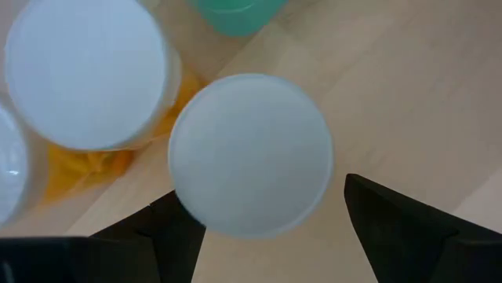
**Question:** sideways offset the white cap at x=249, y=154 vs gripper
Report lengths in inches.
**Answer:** left: 0.4

